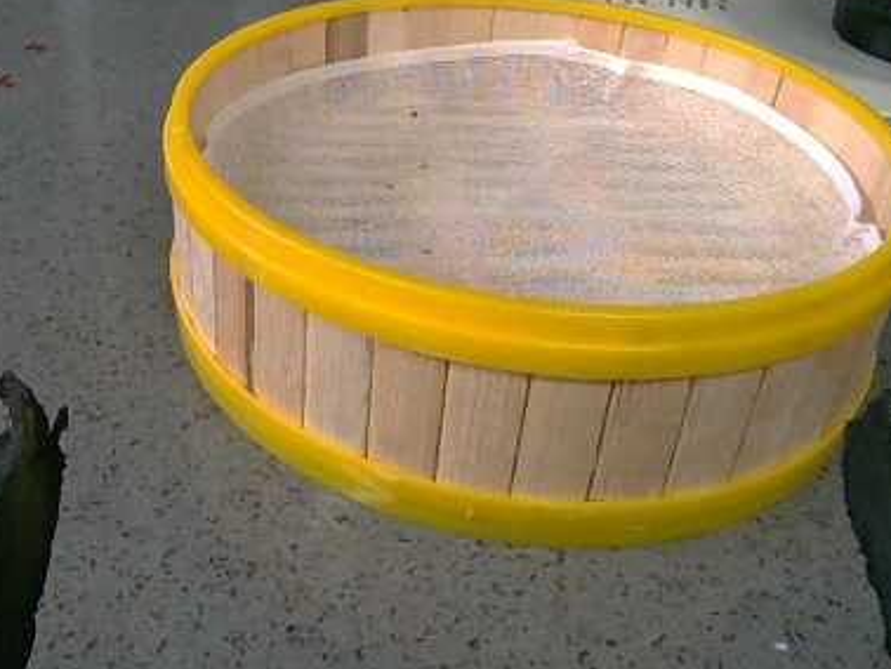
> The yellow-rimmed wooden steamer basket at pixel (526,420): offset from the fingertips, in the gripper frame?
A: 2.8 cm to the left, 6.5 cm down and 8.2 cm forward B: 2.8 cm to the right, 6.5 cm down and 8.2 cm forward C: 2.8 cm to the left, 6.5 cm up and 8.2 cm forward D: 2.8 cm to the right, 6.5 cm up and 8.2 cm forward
B
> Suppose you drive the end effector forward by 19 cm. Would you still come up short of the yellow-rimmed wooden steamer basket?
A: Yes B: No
B
